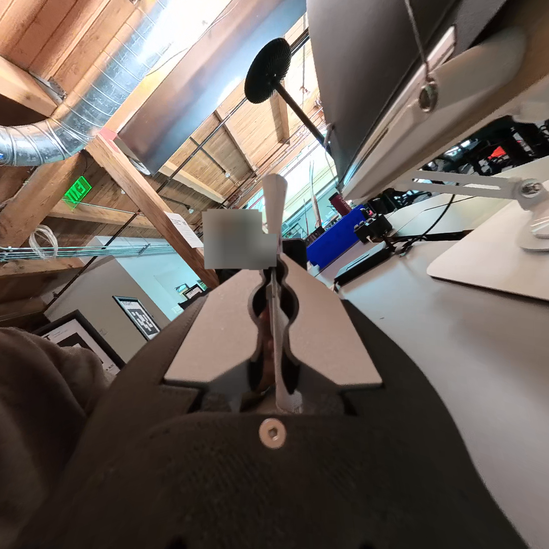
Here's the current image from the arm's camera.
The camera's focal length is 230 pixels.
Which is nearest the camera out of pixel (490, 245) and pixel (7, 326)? Pixel (490, 245)
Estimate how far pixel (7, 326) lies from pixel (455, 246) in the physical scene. 609.3 centimeters
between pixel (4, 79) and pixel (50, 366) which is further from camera Pixel (4, 79)
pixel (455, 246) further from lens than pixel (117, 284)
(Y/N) N
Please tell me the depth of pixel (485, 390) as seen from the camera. 12.9 centimeters
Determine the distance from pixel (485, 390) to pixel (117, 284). 510.3 centimeters
